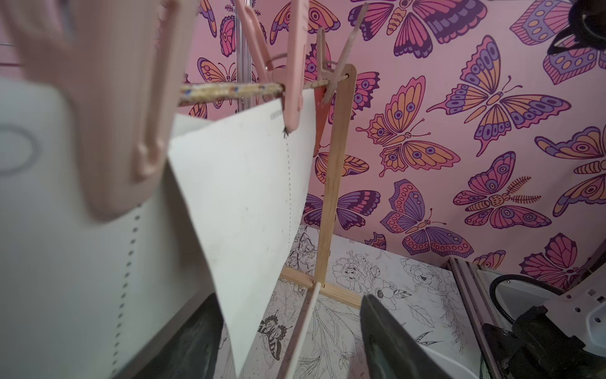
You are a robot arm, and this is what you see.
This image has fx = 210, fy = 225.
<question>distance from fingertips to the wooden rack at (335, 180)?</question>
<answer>30.7 cm.</answer>
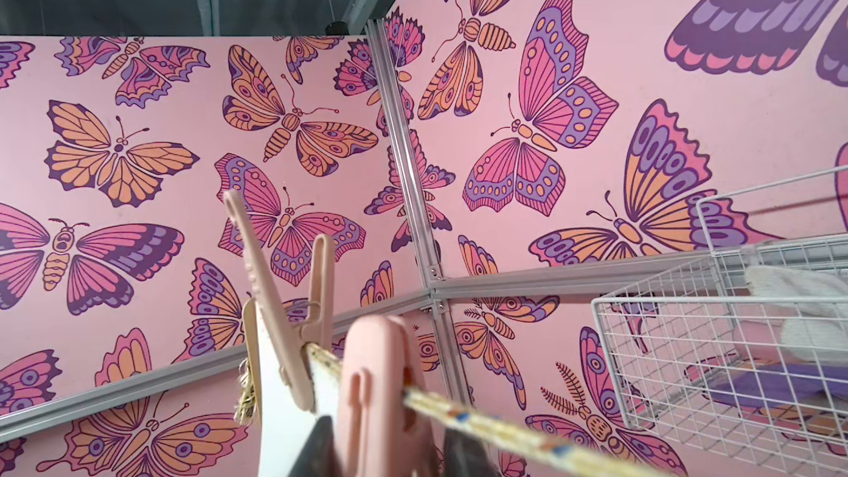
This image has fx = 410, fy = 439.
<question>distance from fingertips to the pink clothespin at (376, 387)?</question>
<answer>2.6 cm.</answer>
